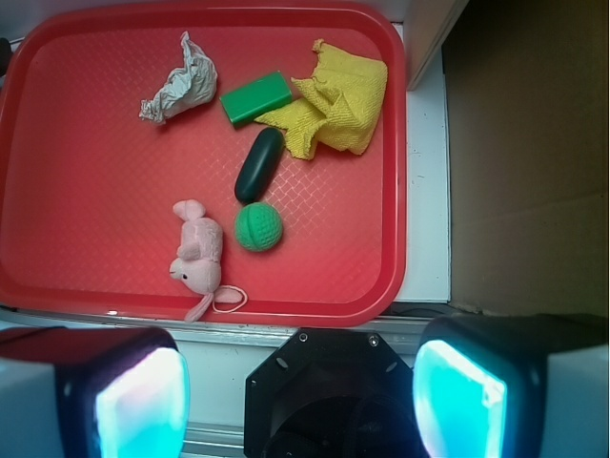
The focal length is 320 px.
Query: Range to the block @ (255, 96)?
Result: I'd estimate 288 mm.
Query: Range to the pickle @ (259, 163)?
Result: I'd estimate 278 mm.
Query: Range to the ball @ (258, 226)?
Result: I'd estimate 259 mm.
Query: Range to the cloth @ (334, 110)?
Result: I'd estimate 244 mm.
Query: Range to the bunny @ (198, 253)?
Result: I'd estimate 256 mm.
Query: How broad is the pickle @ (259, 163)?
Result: Around 29 mm across.
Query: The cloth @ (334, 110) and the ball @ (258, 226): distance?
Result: I'd say 110 mm.
